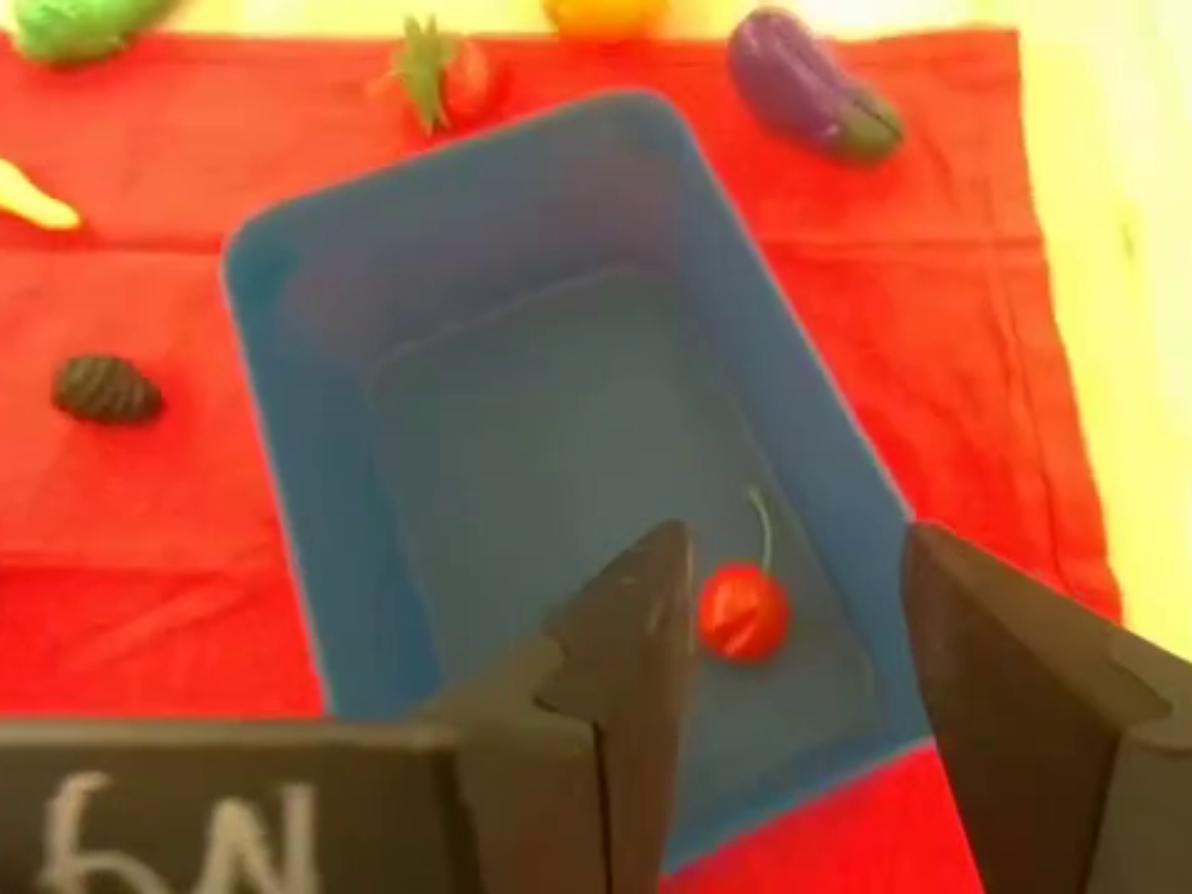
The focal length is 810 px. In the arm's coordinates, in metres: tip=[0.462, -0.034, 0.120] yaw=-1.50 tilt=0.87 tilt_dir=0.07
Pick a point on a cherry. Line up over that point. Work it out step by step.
Cherry: pixel (743, 607)
Where the gripper would land: (753, 736)
Offset right in the image ~ -0.003 m
Offset up in the image ~ 0.029 m
Image right, in the arm's axes = (cos(yaw), sin(yaw)) = (cos(-1.50), sin(-1.50)) = (0.071, -0.997)
Image up, in the arm's axes = (-sin(yaw), cos(yaw)) = (0.997, 0.071)
Move = offset right * image right + offset up * image up = -0.003 * (0.071, -0.997) + 0.029 * (0.997, 0.071) = (0.029, 0.005) m
Target = tip + move = (0.462, -0.034) + (0.029, 0.005) = (0.491, -0.029) m
Length of the move = sqrt(0.029**2 + 0.005**2) = 0.029 m
Lined up already (within 0.02 m)? 0.029 >= 0.02, so no
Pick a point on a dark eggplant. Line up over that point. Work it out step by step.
Dark eggplant: pixel (808, 100)
Where the gripper would land: (753, 736)
Offset right in the image ~ 0.023 m
Offset up in the image ~ 0.209 m
Image right, in the arm's axes = (cos(yaw), sin(yaw)) = (cos(-1.50), sin(-1.50)) = (0.071, -0.997)
Image up, in the arm's axes = (-sin(yaw), cos(yaw)) = (0.997, 0.071)
Move = offset right * image right + offset up * image up = 0.023 * (0.071, -0.997) + 0.209 * (0.997, 0.071) = (0.210, -0.008) m
Target = tip + move = (0.462, -0.034) + (0.210, -0.008) = (0.672, -0.042) m
Length of the move = sqrt(0.210**2 + (-0.008)**2) = 0.210 m
Lined up already (within 0.02 m)? 0.210 >= 0.02, so no
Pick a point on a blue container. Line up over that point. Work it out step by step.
Blue container: pixel (537, 373)
Where the gripper would land: (753, 736)
Offset right in the image ~ -0.068 m
Offset up in the image ~ 0.112 m
Image right, in the arm's axes = (cos(yaw), sin(yaw)) = (cos(-1.50), sin(-1.50)) = (0.071, -0.997)
Image up, in the arm's axes = (-sin(yaw), cos(yaw)) = (0.997, 0.071)
Move = offset right * image right + offset up * image up = -0.068 * (0.071, -0.997) + 0.112 * (0.997, 0.071) = (0.107, 0.076) m
Target = tip + move = (0.462, -0.034) + (0.107, 0.076) = (0.569, 0.042) m
Length of the move = sqrt(0.107**2 + 0.076**2) = 0.131 m
Lined up already (within 0.02 m)? 0.131 >= 0.02, so no
